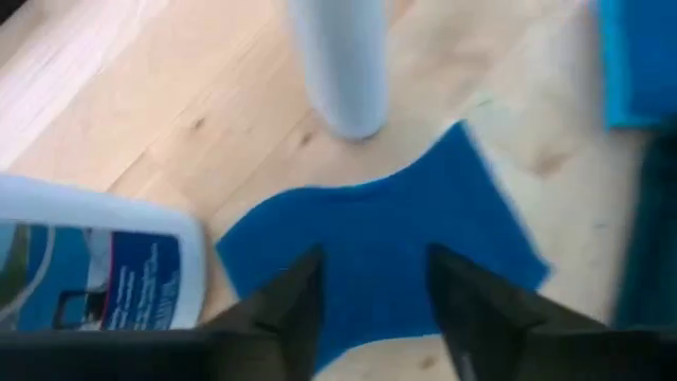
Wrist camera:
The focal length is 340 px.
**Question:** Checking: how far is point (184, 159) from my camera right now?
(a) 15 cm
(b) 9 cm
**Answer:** (a) 15 cm

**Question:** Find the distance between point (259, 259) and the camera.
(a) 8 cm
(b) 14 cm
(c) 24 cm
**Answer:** (b) 14 cm

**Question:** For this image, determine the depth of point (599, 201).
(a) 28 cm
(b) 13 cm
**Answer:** (b) 13 cm

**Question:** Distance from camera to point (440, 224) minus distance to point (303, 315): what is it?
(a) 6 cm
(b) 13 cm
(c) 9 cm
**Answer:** (a) 6 cm

